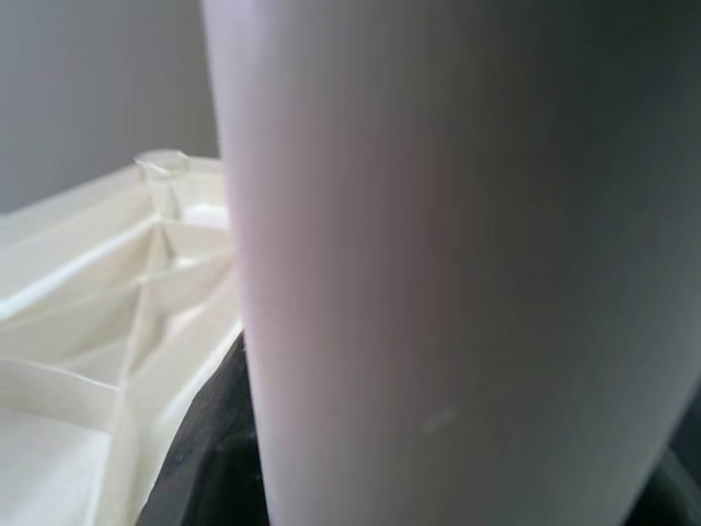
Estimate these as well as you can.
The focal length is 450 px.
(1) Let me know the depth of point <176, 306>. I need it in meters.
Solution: 0.274 m.
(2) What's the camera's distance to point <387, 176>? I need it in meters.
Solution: 0.045 m.
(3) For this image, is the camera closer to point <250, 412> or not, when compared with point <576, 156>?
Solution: No.
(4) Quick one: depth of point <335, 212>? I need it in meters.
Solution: 0.049 m.
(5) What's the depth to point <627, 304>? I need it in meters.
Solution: 0.048 m.
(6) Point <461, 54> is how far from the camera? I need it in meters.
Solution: 0.041 m.
